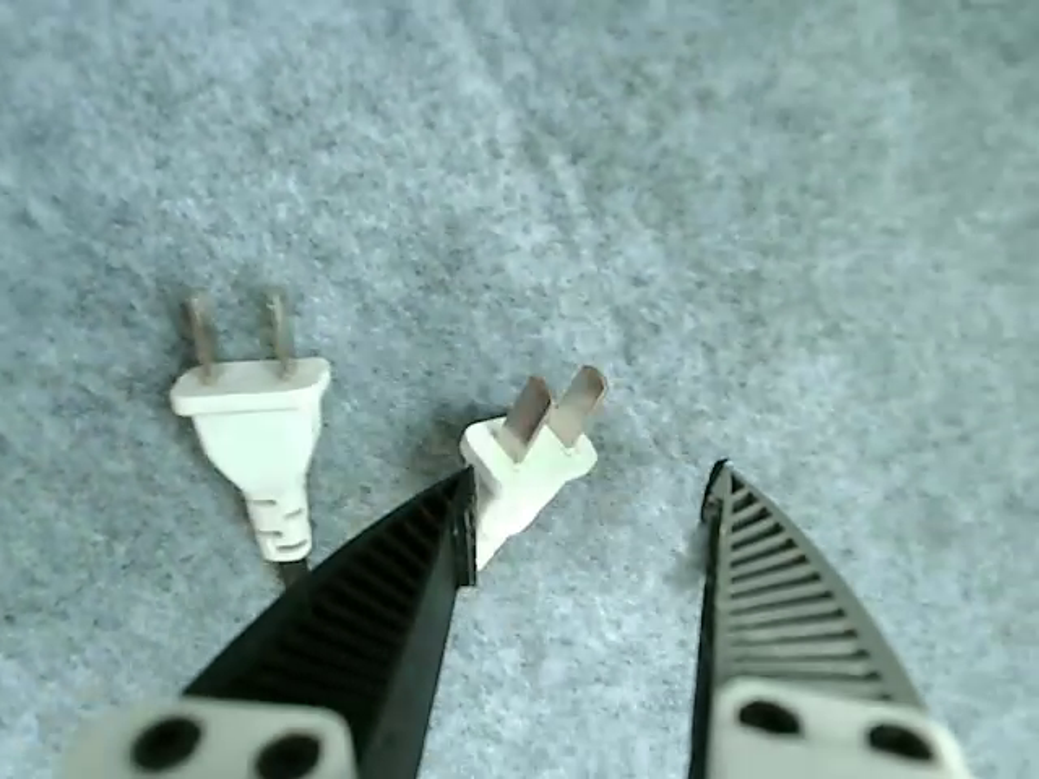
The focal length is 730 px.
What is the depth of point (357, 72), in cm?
11.1
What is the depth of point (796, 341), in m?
0.130
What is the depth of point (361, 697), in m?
0.083
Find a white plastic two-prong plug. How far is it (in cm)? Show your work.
Position in the image: (254, 409)
Endpoints: (191, 418), (318, 432)
Apparent size = sqrt((318 - 191)^2 + (432 - 418)^2) = 128 px
True size: about 2.0 cm
Depth = focal length * true size / apparent size = 730 * 2.0 / 128 = 11.4 cm
